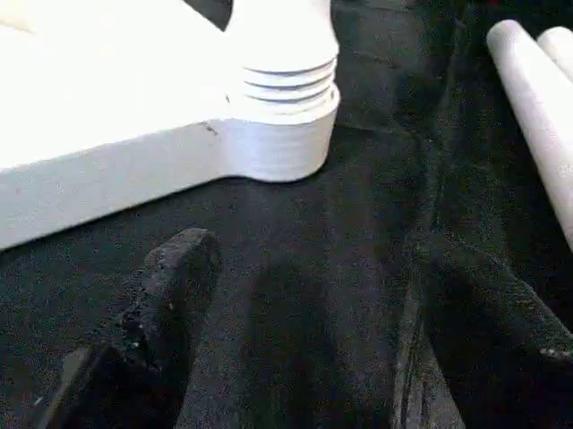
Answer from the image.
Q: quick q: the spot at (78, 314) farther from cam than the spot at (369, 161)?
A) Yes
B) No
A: B
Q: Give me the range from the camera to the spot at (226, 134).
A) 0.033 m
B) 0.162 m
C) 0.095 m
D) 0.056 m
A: B
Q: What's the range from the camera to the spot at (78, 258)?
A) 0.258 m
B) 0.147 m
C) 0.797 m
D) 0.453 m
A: B
